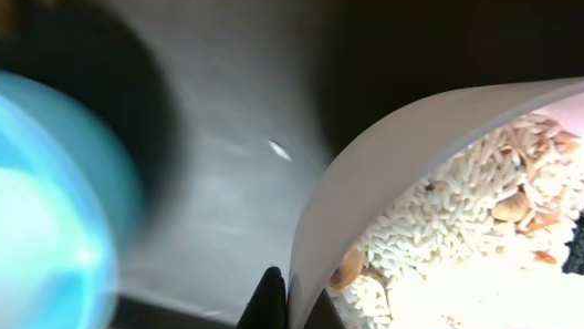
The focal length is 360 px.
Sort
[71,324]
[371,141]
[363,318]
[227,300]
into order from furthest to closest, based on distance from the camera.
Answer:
[227,300]
[71,324]
[363,318]
[371,141]

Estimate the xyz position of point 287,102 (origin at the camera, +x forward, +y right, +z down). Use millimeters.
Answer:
(142, -2, -24)

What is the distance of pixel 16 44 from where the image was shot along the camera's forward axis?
0.142 metres

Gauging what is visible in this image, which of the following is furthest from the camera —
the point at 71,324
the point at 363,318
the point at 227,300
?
the point at 227,300

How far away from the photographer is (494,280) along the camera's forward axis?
12.3cm

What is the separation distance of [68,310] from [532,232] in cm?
18.3

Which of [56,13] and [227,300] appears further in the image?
[227,300]

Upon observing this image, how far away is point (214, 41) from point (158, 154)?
5.3 centimetres

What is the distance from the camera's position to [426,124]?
83 millimetres

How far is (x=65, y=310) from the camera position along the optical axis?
0.152m

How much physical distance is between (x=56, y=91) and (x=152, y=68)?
0.042m

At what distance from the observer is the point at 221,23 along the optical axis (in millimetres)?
134

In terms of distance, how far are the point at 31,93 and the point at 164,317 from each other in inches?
4.80

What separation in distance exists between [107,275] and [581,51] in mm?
180

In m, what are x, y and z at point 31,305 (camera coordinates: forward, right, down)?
(0.159, -0.119, 0.064)

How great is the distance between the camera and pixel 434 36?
0.130 m

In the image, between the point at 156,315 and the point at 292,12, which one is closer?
the point at 292,12

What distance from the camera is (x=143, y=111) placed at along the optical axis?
0.147 meters

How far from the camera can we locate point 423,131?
79 mm

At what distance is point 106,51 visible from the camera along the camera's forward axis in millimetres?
141

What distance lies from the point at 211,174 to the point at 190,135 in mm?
19

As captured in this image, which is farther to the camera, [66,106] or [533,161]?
[66,106]

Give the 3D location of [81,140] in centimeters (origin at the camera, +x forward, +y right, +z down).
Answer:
(12.1, -7.2, -0.8)
